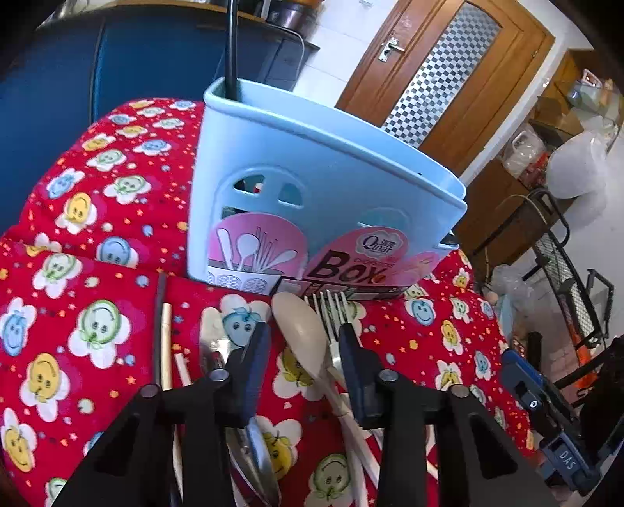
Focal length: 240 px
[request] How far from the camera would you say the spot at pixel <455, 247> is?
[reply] about 16.1 cm
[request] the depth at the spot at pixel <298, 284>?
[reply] about 15.2 cm
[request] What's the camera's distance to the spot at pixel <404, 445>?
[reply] about 4.5 cm
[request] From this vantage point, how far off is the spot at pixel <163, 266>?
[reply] about 15.1 cm
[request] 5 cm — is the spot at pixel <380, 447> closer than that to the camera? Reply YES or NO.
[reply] NO
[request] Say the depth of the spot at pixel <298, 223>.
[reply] about 11.1 cm
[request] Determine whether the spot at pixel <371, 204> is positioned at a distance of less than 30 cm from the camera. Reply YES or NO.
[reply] YES
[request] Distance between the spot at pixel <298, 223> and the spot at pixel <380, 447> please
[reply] about 14.3 cm
